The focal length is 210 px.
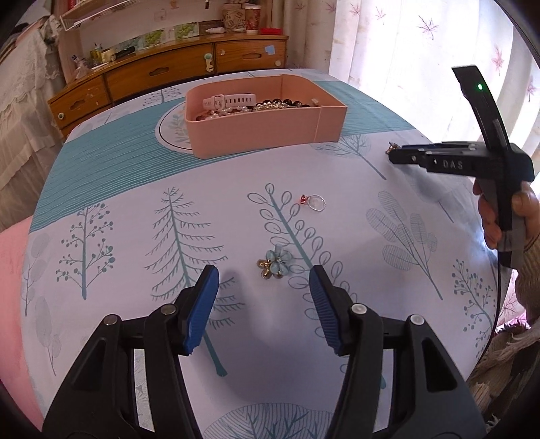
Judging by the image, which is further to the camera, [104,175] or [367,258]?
[104,175]

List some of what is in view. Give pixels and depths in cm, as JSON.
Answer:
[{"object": "red stone", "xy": [314, 203], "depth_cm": 17.4}, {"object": "tree-print tablecloth", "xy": [135, 189], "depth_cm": 18.1}, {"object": "pink box", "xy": [260, 135], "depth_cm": 20.3}, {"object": "wooden dresser", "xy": [162, 71], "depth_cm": 64.0}]

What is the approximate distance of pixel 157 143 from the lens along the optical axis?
22.9 cm

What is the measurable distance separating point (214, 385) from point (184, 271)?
0.081 metres

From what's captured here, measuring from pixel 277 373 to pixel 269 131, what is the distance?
0.208 m

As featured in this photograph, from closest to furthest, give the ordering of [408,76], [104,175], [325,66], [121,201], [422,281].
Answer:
1. [422,281]
2. [121,201]
3. [104,175]
4. [408,76]
5. [325,66]

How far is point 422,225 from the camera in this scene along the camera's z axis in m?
0.162

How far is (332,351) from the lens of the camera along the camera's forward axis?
0.104 m

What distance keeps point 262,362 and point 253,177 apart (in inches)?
5.97

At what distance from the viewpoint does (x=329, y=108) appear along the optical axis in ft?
0.635

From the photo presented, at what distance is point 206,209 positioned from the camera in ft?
0.549

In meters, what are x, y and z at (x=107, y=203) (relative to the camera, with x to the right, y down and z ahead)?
(-0.161, -0.009, 0.169)

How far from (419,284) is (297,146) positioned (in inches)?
7.36

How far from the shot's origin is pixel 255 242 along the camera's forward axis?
5.92 inches

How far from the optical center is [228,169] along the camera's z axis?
0.198 metres

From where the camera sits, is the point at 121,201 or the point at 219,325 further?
the point at 121,201

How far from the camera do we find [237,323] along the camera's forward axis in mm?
115

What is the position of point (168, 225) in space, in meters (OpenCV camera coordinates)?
(-0.079, 0.011, 0.156)
